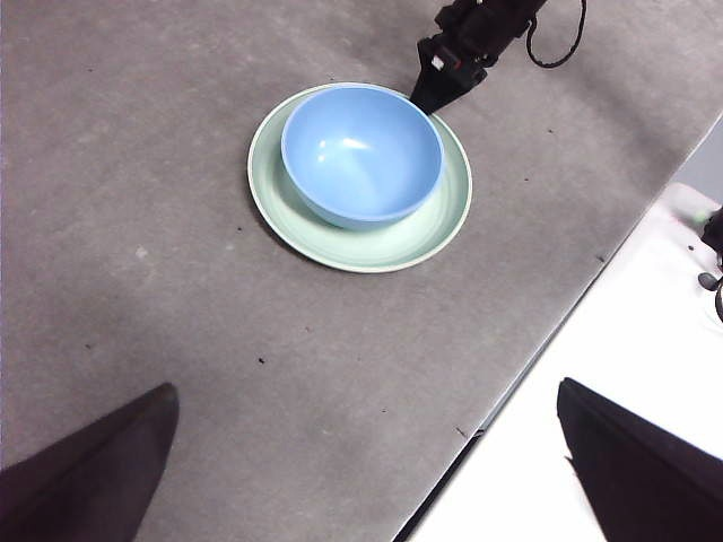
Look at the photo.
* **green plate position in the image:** (363, 246)
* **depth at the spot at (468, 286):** 44.6 cm
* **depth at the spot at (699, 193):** 53.9 cm
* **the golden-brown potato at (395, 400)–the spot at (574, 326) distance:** Not in view
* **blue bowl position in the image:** (362, 151)
